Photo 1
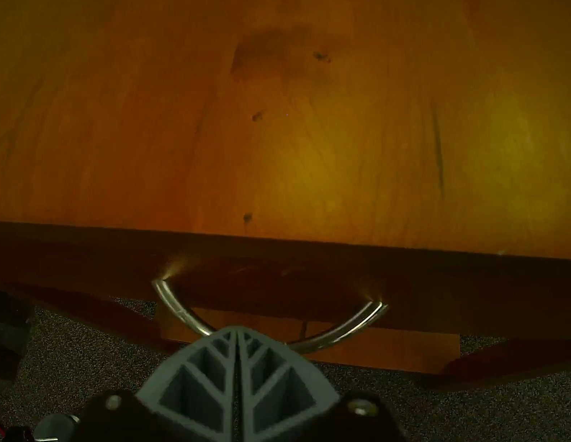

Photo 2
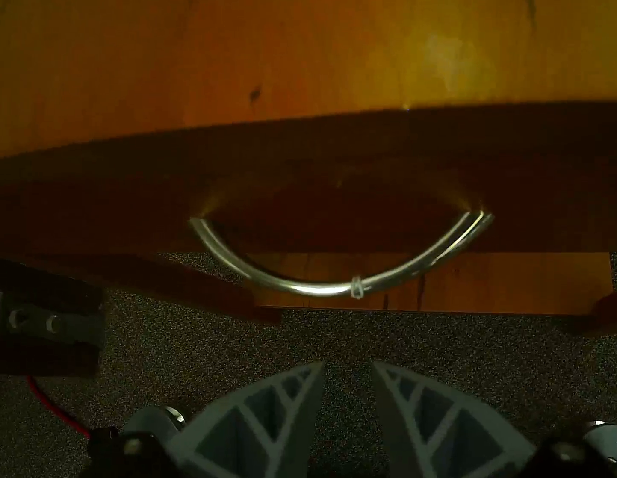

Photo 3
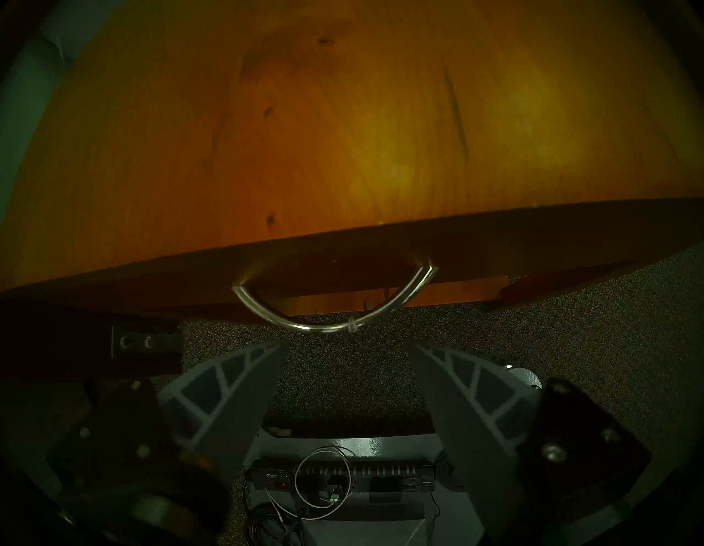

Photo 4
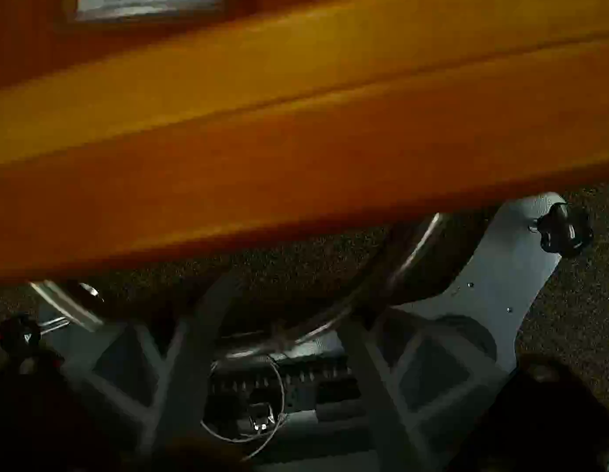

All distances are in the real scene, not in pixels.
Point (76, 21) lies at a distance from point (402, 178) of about 5.4 inches.
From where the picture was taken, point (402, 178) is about 2.1 inches away.
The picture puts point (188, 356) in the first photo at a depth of 3.5 inches.
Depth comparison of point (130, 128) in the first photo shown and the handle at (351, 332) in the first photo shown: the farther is the handle at (351, 332) in the first photo shown.
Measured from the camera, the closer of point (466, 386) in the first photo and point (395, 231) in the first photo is point (395, 231) in the first photo.
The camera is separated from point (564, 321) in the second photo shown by 22.7 inches.
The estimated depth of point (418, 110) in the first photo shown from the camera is 4.8 inches.
